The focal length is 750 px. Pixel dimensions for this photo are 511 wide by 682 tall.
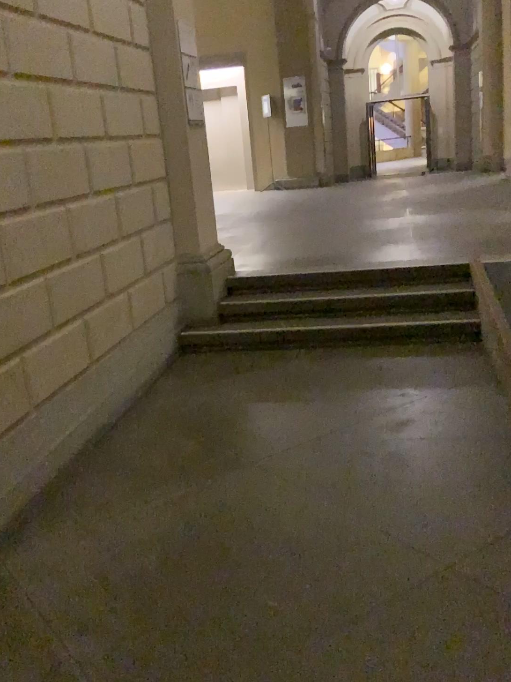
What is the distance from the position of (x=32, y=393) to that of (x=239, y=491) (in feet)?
3.20

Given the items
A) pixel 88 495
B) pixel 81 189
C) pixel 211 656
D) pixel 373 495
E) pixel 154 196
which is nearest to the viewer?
pixel 211 656

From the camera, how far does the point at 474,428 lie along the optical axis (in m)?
3.52

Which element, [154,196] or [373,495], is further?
[154,196]

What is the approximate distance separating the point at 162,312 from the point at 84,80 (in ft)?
5.36

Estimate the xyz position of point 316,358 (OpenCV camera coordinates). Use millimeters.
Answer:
(394, 111, 4808)

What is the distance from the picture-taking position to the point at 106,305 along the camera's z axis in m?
4.03

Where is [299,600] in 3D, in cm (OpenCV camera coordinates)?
(14, 81, 233)

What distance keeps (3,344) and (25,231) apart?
514 millimetres

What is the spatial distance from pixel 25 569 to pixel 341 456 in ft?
4.65

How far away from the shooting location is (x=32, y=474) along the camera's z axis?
3.13 m

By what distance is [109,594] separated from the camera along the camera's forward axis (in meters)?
2.46

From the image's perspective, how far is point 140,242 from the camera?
463 centimetres

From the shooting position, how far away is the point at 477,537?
259cm

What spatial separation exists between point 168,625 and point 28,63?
240 cm

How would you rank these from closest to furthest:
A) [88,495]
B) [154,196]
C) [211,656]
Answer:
1. [211,656]
2. [88,495]
3. [154,196]

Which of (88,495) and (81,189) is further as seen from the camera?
(81,189)

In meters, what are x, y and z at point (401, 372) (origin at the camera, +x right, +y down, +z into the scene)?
(0.86, 0.18, 4.40)

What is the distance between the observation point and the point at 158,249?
4.98 metres

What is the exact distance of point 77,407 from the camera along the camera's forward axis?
362cm

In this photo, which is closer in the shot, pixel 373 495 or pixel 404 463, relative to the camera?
pixel 373 495

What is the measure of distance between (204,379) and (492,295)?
72.1 inches

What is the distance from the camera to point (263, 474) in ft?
10.7
